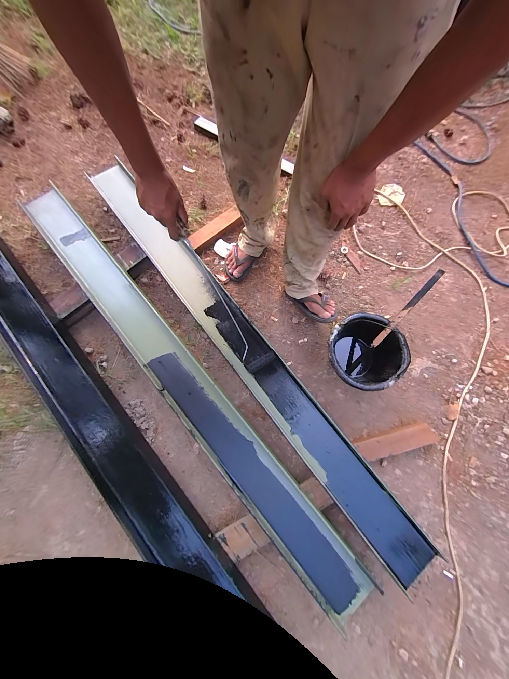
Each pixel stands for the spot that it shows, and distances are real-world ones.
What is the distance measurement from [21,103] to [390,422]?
7.530 ft

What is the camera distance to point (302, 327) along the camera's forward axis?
0.914m

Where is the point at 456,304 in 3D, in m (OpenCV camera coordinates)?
(0.848, -0.146, 0.957)

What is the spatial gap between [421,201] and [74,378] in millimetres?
1606

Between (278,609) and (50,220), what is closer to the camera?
(278,609)

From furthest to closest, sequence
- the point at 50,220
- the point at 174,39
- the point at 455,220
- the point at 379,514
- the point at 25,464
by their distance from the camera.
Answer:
the point at 174,39, the point at 455,220, the point at 50,220, the point at 25,464, the point at 379,514

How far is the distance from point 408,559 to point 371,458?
0.267 metres

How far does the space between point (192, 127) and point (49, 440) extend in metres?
1.517

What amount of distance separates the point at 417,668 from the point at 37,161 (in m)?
2.470

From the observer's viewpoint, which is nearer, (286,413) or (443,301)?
(286,413)

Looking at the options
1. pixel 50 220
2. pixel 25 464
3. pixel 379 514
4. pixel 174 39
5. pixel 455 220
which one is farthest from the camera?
pixel 174 39

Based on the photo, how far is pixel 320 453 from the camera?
2.400 ft

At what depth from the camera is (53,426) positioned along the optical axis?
31.19 inches

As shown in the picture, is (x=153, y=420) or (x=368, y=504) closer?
(x=368, y=504)

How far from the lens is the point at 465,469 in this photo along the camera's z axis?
32.21 inches

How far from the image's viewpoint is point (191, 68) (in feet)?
4.013

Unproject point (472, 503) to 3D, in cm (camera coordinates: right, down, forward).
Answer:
(74.7, 56.2, 78.0)

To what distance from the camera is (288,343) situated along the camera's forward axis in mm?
901

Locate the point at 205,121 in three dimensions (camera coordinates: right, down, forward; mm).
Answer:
(-249, -1099, 1151)

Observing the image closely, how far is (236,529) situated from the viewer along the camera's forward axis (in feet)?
2.363

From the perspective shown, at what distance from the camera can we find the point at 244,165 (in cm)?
54.4

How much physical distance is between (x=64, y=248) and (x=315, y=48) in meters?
0.963

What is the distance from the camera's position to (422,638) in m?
0.729
